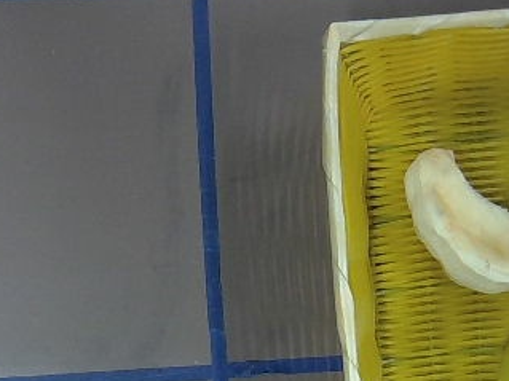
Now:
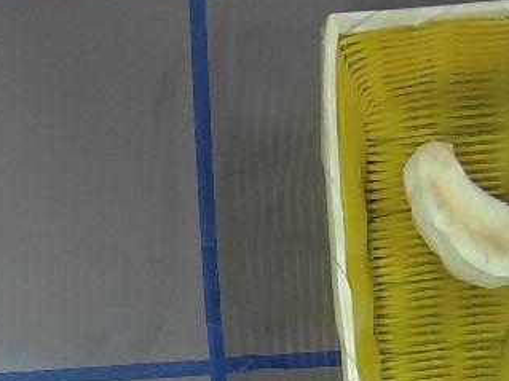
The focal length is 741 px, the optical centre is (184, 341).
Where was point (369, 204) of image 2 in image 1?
[370, 211]
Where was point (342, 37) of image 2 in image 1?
[343, 45]
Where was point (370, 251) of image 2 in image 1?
[372, 257]
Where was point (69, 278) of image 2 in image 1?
[73, 283]
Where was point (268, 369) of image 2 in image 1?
[271, 373]
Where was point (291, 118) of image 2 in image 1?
[293, 125]
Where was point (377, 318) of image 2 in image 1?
[379, 323]
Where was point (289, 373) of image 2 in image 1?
[291, 378]
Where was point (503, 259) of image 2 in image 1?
[504, 264]
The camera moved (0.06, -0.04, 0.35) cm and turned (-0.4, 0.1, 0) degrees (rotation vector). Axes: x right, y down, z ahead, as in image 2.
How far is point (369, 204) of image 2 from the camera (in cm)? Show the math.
In image 1: (370, 211)
Lens distortion: small
Without the rotation = (370, 211) rotated by (0.4, -0.1, 0) degrees = (369, 206)
Disparity in y = 206 - 204 = 2 px, too small to triangulate
Depth by eye ≈ 44.9 cm
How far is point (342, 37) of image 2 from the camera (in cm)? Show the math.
In image 1: (343, 45)
Lens distortion: small
Without the rotation = (343, 45) rotated by (0.4, -0.1, 0) degrees = (342, 39)
Disparity in y = 39 - 37 = 2 px, too small to triangulate
Depth by eye ≈ 39.0 cm
